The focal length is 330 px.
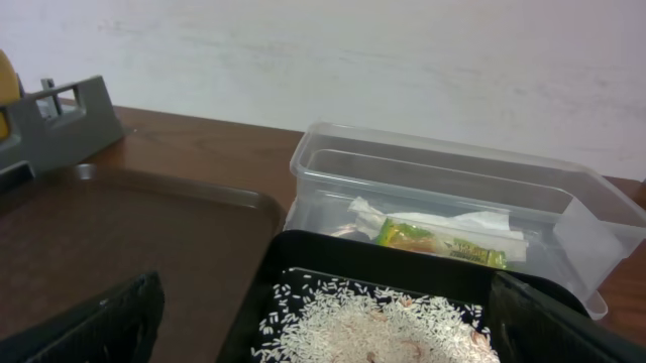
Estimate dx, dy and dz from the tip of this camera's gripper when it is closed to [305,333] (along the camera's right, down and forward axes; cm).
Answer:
(-1.2, 8.9, 17.0)

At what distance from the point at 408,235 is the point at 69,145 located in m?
0.446

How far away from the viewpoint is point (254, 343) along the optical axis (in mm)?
254

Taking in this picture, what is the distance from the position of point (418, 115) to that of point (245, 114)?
1.046 feet

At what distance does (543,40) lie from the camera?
0.508 metres

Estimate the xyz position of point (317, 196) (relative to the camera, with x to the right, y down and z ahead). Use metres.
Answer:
(-0.002, 0.015, 0.299)

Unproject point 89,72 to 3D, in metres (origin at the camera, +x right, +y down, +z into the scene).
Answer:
(-0.433, -0.203, 0.609)

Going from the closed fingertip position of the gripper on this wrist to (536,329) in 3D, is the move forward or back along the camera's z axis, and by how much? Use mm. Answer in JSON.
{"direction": "back", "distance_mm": 21}

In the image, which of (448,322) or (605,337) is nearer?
(605,337)

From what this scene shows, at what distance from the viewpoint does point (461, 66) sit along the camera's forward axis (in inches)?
21.21

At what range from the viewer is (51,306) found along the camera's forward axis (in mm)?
259

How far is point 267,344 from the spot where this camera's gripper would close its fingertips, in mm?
189

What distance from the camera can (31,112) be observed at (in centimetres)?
37.5

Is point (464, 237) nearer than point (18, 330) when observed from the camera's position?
No

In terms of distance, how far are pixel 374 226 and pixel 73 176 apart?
0.378m

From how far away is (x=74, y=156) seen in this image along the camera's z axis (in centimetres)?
44.1

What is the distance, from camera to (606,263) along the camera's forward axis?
11.87 inches

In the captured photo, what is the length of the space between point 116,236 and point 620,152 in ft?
2.603

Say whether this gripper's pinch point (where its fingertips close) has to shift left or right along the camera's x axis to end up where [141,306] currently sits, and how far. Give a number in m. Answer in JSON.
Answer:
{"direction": "left", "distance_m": 0.046}

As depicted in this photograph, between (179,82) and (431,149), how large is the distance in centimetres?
47.0

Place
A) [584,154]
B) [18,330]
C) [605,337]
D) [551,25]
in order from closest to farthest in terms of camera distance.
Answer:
[605,337] < [18,330] < [551,25] < [584,154]

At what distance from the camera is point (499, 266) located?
0.334 metres

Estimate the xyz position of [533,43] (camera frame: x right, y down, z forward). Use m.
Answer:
(0.337, -0.215, 0.511)

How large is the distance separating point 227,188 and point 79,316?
0.347 meters

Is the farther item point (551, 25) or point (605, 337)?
point (551, 25)

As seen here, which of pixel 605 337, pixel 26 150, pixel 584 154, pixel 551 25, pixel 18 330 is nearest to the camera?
pixel 605 337

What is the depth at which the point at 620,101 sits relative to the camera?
53.9cm
